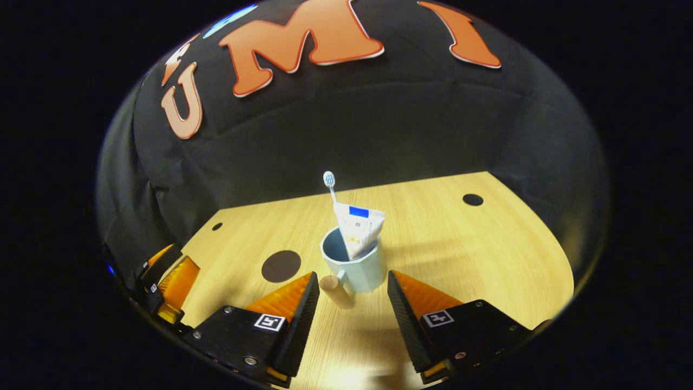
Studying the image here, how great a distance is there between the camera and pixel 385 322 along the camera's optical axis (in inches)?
6.94

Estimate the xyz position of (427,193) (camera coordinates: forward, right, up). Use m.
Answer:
(0.426, 0.211, 0.020)

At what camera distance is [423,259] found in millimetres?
256

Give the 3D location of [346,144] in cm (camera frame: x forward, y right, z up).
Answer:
(43.2, -0.3, 16.3)

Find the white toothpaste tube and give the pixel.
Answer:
(357, 230)

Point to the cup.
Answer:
[357, 262]

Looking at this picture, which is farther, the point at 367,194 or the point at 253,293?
the point at 367,194

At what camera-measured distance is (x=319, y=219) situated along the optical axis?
430 millimetres

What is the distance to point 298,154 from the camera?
0.459m

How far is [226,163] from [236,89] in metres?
0.304

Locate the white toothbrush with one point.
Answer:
(330,187)

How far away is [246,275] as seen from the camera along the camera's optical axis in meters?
0.294

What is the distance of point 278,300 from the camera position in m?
0.092

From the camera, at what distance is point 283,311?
0.261ft

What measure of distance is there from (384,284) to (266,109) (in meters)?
0.504

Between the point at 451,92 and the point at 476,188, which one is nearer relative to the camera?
the point at 451,92

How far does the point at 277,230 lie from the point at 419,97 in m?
0.518

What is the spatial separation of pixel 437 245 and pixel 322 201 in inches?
13.63

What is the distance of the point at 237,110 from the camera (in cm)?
34.6

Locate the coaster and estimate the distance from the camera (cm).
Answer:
(281, 266), 30.6 cm
